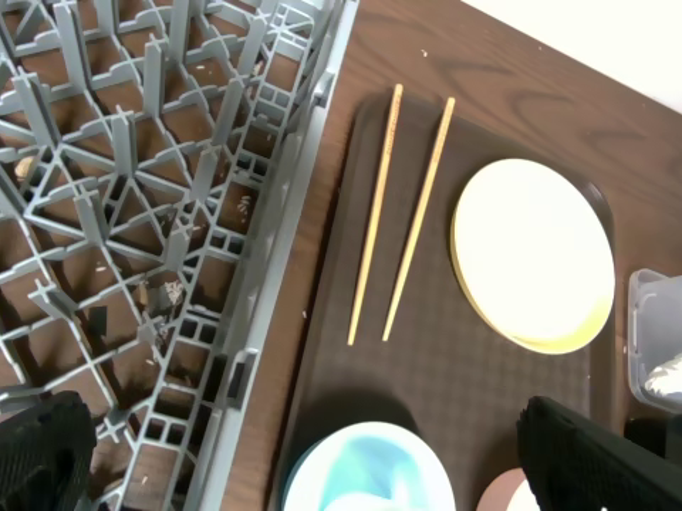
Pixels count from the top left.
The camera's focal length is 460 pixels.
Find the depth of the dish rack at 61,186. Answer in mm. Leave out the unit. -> 288
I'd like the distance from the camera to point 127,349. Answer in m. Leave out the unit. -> 0.297
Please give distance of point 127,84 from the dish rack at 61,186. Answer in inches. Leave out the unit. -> 4.0
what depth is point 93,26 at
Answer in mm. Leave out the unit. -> 339
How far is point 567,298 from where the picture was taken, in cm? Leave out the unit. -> 45.8
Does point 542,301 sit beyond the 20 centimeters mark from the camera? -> yes
